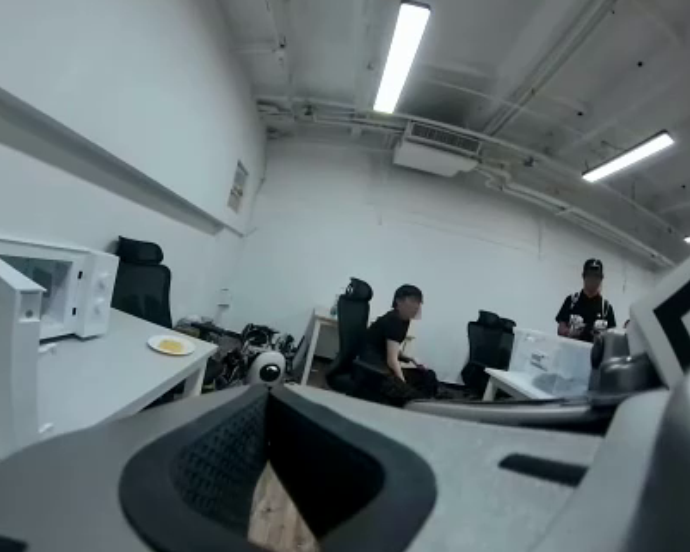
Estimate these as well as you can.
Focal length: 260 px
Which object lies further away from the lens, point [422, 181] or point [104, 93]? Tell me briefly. Looks like point [422, 181].
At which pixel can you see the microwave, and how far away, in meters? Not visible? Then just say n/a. [49, 279], 0.40 meters
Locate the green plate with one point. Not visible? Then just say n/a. n/a
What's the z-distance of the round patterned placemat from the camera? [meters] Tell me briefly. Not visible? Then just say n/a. n/a
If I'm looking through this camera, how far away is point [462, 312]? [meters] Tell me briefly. Somewhere near 3.69 meters.
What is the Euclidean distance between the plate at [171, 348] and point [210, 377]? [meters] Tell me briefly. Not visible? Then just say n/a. My estimate is 0.66 meters.
